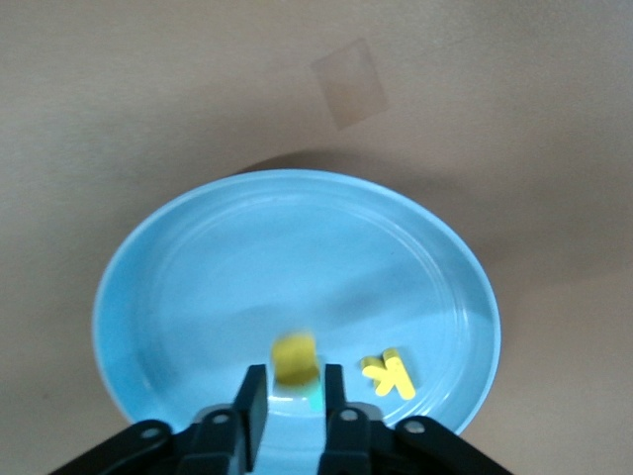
- Do you know how wide the blurred yellow letter at pixel (295, 358) is? [centimeters] Number only.
= 1.7
- depth from camera for the blue plate at pixel (247, 256)
[centimeters] Number only.
= 18.6
- For the log: distance between the blurred yellow letter at pixel (295, 358) and the blue plate at pixel (247, 256)? [centimeters] Number only.
= 6.2
